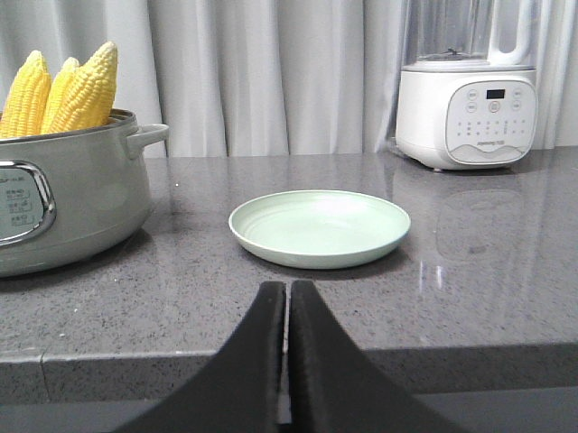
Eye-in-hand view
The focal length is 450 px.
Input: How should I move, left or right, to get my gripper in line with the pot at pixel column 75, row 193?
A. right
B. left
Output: B
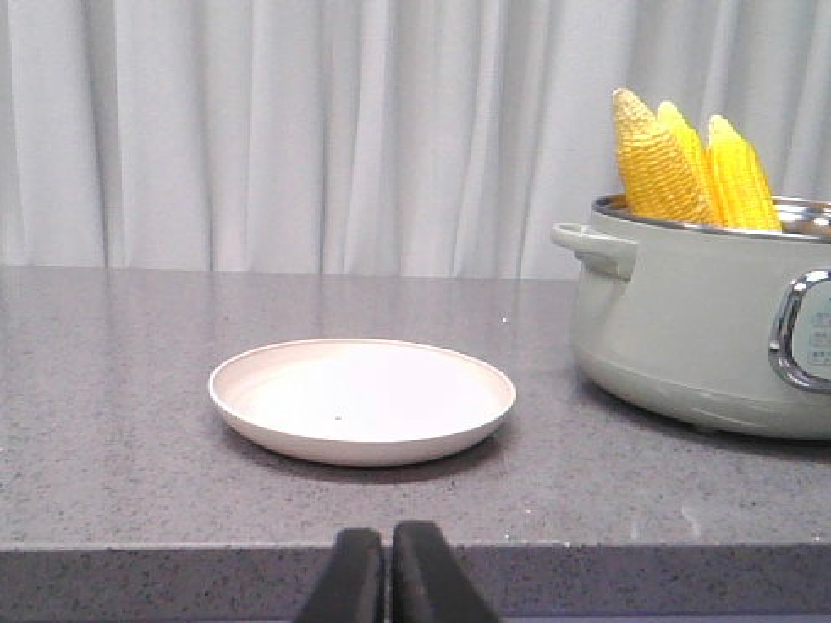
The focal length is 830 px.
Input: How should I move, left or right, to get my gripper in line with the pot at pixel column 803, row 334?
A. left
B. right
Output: B
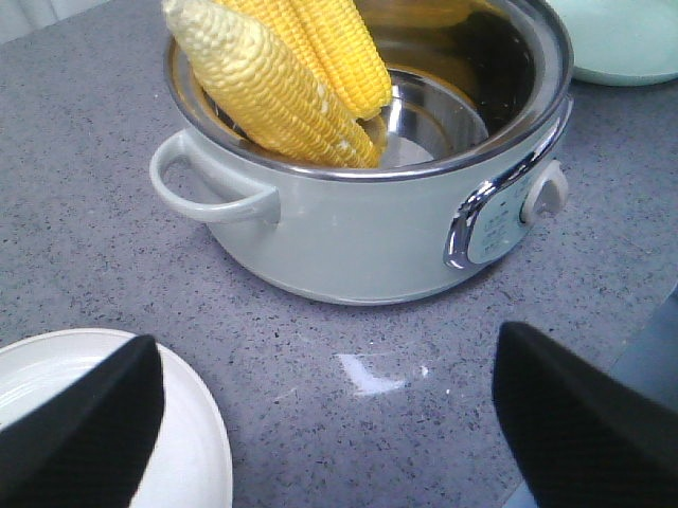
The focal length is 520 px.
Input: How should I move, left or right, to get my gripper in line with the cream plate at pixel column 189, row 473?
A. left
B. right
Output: A
